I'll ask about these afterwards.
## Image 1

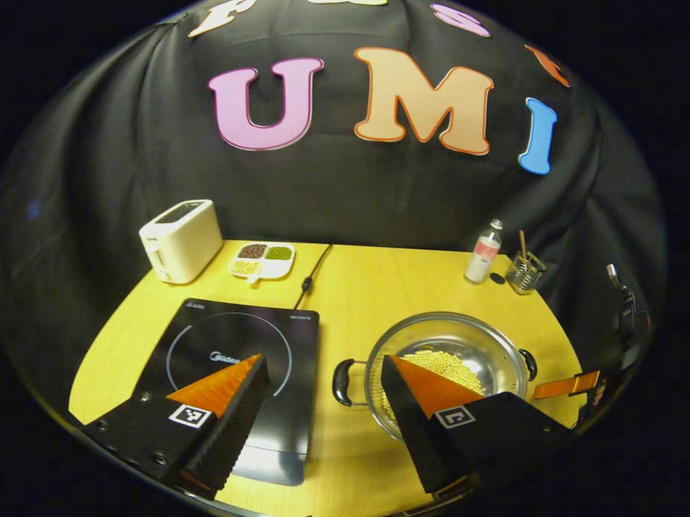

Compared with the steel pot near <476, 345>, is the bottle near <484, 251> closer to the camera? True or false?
False.
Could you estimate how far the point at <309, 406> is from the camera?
9.0 inches.
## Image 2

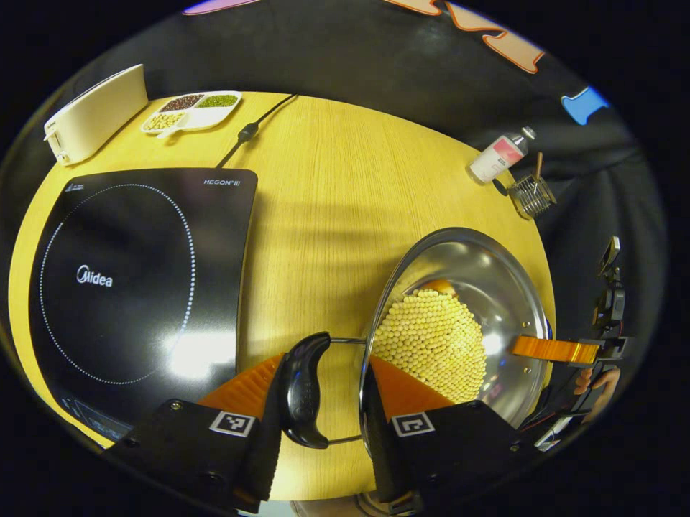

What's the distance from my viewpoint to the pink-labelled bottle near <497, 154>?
12.2 inches.
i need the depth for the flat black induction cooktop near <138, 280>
4.7 inches.
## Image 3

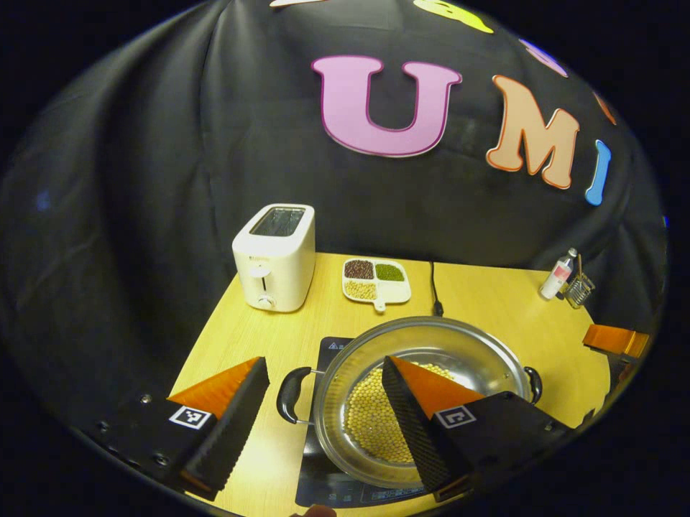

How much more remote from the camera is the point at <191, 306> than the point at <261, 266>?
7.7 inches.
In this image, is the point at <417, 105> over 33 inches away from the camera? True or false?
False.
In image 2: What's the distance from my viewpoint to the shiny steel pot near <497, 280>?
8.3 inches.
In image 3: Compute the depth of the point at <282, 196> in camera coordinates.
20.7 inches.
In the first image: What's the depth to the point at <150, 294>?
16.0 inches.
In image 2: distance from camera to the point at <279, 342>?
7.3 inches.
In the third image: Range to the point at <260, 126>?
16.3 inches.
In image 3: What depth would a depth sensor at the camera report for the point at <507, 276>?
23.1 inches.
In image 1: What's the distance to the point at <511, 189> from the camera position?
19.7 inches.
